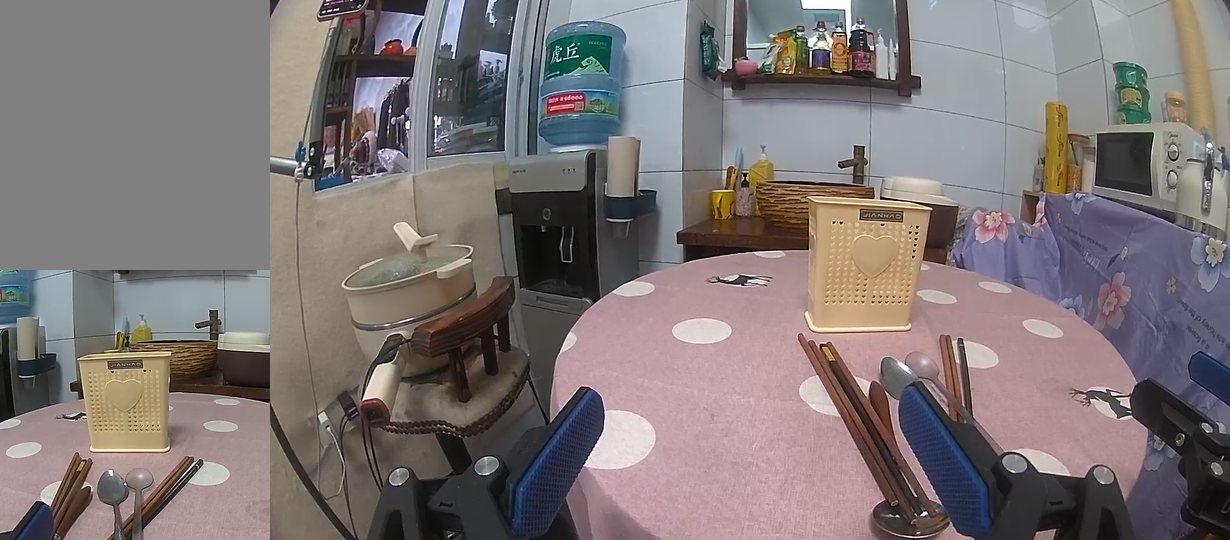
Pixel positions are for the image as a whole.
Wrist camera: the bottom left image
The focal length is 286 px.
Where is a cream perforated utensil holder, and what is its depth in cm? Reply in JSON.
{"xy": [127, 403], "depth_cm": 43.1}
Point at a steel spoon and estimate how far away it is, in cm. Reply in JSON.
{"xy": [114, 500], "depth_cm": 31.6}
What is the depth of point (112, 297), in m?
1.414
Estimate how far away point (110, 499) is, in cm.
31.7
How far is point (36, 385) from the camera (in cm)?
114.2
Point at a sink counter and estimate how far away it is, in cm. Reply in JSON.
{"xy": [180, 364], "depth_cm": 103.8}
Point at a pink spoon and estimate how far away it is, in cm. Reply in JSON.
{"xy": [138, 502], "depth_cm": 30.8}
